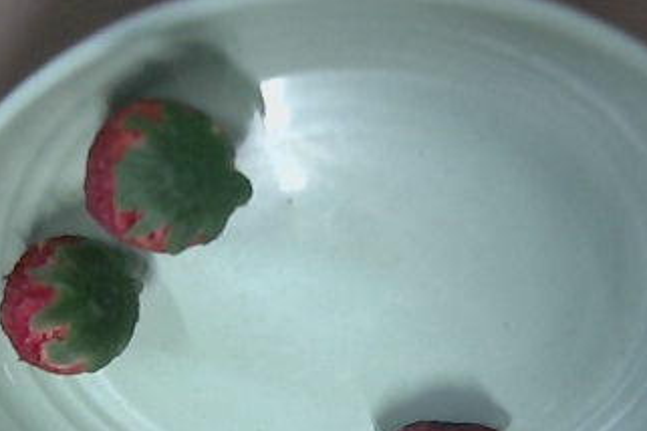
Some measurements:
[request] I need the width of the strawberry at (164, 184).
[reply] 0.030 m
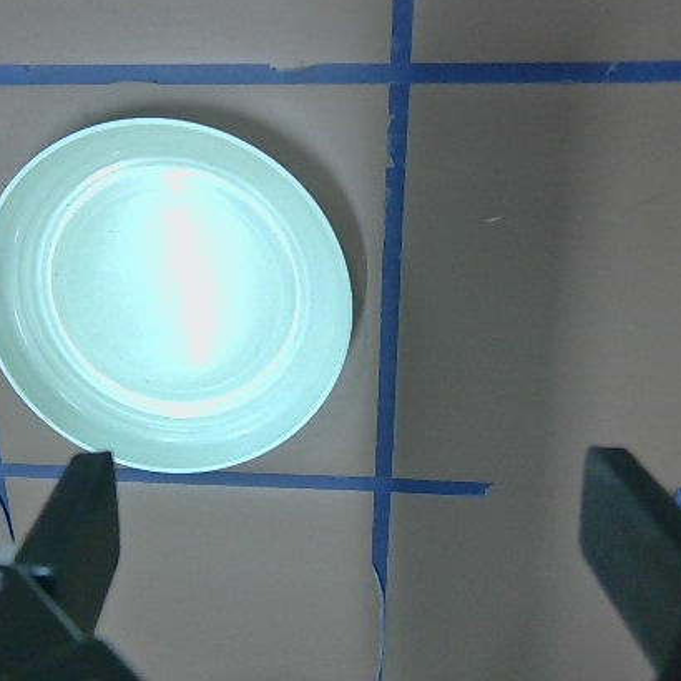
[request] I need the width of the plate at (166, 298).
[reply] 0.196 m
